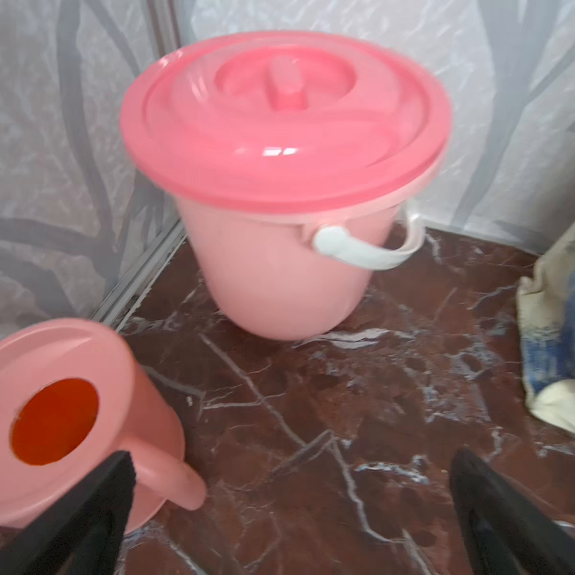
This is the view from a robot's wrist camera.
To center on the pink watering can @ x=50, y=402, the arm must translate left.
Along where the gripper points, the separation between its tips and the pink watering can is 6.2 centimetres.
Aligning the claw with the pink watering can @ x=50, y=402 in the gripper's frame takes 12.6 centimetres left and 3.9 centimetres down.
